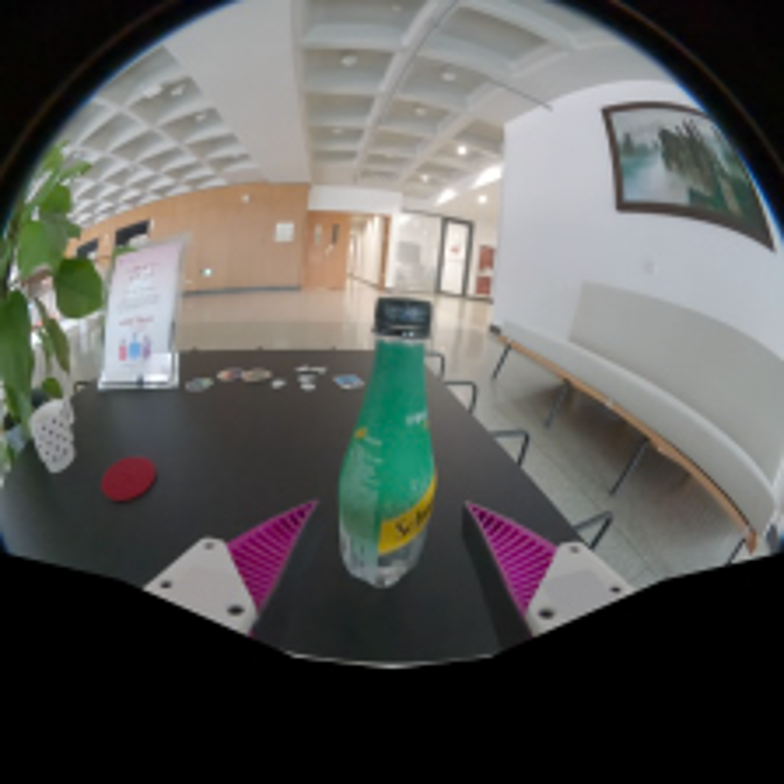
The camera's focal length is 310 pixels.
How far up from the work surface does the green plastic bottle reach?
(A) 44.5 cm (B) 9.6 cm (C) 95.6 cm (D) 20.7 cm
D
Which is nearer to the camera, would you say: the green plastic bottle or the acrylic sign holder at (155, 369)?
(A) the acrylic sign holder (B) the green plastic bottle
B
